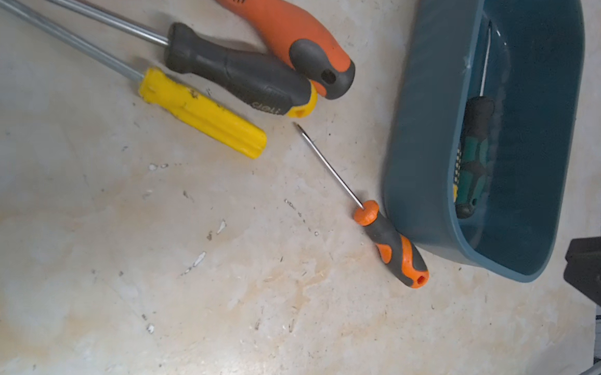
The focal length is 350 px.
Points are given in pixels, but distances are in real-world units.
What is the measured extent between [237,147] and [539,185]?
26.9 cm

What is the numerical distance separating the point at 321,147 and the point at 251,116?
5.6 cm

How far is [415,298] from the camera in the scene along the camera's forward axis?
29.9 centimetres

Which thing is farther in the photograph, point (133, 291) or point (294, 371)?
point (294, 371)

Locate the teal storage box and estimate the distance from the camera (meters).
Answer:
[443,71], 0.252 meters

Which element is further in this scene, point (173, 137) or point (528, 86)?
point (528, 86)

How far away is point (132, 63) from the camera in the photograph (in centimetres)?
17.6

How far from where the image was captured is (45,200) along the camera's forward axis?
148 millimetres

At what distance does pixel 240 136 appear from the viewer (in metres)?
0.19

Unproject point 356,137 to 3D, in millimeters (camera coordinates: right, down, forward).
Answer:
(40, -32, 266)

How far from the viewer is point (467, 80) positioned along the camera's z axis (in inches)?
9.15

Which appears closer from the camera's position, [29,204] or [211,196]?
[29,204]

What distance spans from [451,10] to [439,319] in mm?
233

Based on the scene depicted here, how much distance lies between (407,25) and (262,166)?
17.5 centimetres

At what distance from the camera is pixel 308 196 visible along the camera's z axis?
23.7cm

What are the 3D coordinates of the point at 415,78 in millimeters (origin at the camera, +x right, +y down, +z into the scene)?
(83, -73, 278)

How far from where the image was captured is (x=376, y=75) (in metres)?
0.28

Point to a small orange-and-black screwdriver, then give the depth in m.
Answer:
(392,244), 0.254 m

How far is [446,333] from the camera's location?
1.066 ft
